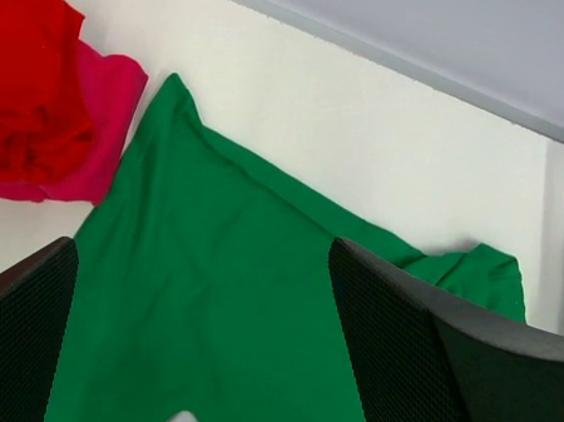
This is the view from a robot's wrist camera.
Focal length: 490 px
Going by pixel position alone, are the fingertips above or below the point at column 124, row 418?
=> Above.
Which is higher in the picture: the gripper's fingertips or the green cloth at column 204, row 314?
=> The gripper's fingertips.
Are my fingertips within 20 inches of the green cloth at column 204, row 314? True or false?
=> True.
